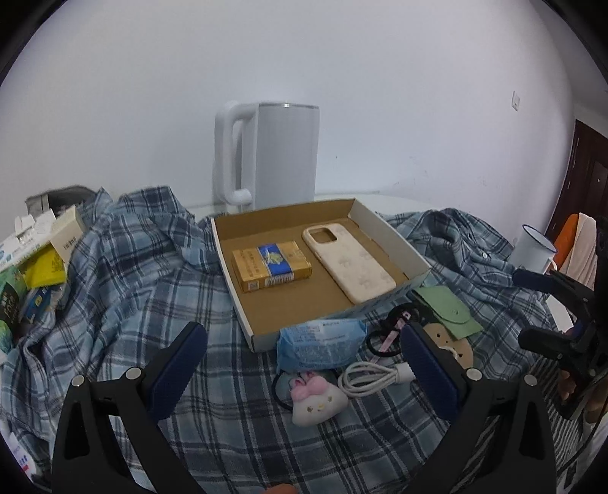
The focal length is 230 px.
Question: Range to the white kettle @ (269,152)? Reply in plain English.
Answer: Around 335mm.

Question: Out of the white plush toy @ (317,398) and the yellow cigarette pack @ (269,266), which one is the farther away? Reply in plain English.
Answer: The yellow cigarette pack sits farther back.

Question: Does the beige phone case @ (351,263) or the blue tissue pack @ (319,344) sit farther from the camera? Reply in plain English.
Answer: the beige phone case

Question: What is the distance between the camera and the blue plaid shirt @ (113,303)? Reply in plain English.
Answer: The depth is 207mm.

